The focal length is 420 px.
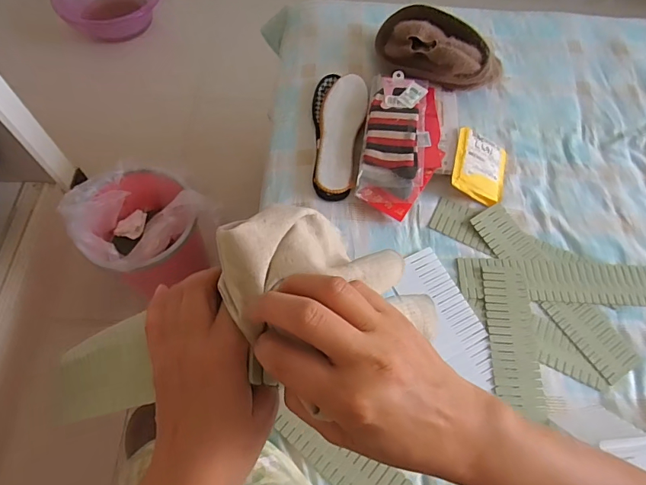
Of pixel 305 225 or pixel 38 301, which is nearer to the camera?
pixel 305 225

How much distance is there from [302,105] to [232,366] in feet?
2.117

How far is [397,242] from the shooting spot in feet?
2.273

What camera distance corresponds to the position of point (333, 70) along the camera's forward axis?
834 mm

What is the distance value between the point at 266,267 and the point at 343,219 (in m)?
0.468

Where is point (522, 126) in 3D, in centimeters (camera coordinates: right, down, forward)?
(38.2, -22.0, 80.0)

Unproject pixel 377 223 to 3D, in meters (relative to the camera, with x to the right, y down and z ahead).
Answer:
(0.092, -0.033, 0.709)

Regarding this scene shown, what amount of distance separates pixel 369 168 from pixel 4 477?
3.308 ft

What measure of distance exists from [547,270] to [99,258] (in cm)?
81.5

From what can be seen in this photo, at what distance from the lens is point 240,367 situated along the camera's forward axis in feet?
0.806

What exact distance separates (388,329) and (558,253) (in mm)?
601

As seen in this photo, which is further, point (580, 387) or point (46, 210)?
point (46, 210)

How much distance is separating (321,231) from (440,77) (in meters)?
0.600

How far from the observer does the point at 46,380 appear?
40.71 inches

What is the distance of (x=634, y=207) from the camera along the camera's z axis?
2.428 ft

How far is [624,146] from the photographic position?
0.791 metres

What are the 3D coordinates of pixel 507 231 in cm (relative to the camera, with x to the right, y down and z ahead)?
(30.9, -1.8, 70.2)

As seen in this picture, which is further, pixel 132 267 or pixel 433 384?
pixel 132 267

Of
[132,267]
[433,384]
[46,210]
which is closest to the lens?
[433,384]

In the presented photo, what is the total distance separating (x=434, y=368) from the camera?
0.747 feet

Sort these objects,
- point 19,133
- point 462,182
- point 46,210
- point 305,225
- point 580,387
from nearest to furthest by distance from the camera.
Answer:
point 305,225, point 580,387, point 462,182, point 19,133, point 46,210

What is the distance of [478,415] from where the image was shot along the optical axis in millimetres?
228

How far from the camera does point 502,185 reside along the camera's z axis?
2.459ft
